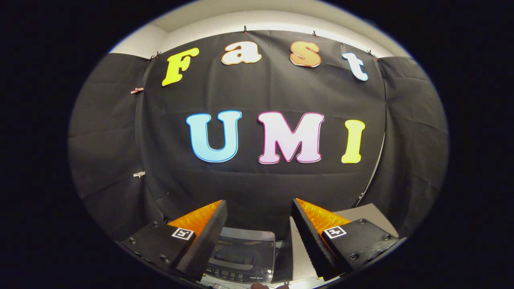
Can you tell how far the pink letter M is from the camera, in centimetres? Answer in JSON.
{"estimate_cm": 68.6}

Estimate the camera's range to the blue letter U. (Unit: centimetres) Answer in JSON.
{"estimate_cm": 68.4}

